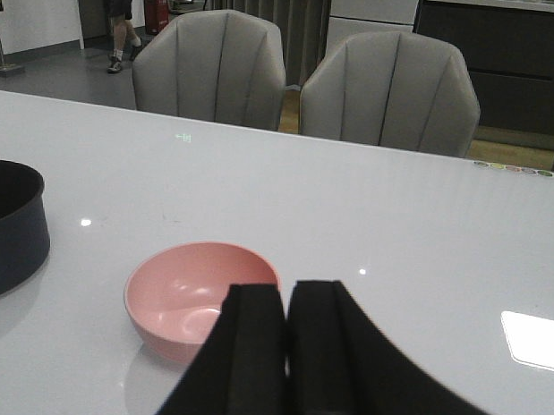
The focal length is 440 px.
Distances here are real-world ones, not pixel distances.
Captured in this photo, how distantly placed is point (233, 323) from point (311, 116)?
1185mm

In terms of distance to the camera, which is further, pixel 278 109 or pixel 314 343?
pixel 278 109

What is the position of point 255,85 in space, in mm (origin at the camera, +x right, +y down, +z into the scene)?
(-65, -371, 1330)

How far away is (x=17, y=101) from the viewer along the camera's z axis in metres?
0.96

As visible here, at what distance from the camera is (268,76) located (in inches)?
50.44

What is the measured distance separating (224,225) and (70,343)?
9.35 inches

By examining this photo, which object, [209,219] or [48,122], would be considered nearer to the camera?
[209,219]

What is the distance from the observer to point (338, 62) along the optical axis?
1.25 meters

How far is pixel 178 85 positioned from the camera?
1412 millimetres

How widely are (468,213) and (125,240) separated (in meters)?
0.48

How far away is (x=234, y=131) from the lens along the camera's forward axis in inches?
35.12

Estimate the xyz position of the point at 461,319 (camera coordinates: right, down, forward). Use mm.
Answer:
(189, 115, 459)

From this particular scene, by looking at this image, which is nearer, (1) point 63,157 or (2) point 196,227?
(2) point 196,227

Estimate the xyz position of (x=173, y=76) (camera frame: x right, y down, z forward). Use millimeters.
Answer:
(-330, -416, 1392)

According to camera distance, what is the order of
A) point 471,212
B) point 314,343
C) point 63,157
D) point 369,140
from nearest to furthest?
1. point 314,343
2. point 471,212
3. point 63,157
4. point 369,140

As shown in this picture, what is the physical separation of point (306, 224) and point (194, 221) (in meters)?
0.15

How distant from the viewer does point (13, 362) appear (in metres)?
0.38

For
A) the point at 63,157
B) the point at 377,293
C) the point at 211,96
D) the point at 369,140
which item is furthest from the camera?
the point at 211,96

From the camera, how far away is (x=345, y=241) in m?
0.57

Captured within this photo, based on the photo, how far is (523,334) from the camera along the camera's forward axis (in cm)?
44.8

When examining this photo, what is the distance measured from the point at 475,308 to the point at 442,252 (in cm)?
9.9

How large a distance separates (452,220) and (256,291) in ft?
1.93

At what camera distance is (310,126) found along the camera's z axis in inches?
49.20
